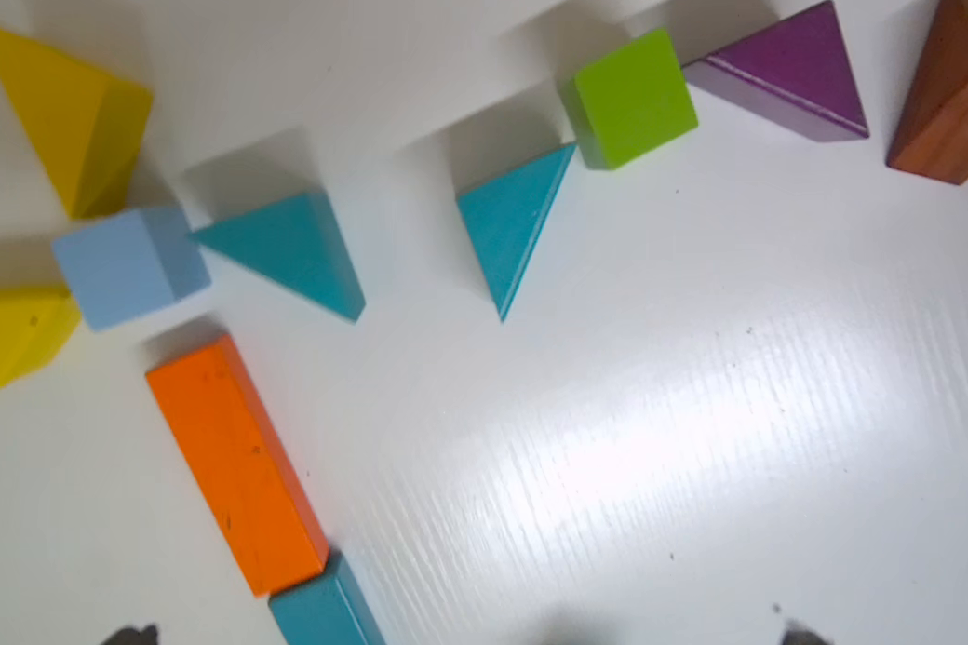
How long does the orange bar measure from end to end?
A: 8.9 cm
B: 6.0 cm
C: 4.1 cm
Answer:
A: 8.9 cm
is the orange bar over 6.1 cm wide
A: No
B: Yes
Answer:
A: No
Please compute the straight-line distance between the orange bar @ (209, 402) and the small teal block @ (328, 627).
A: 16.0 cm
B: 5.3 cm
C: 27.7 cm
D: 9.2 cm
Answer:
D: 9.2 cm
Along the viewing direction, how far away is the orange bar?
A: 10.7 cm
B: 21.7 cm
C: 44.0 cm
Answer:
B: 21.7 cm
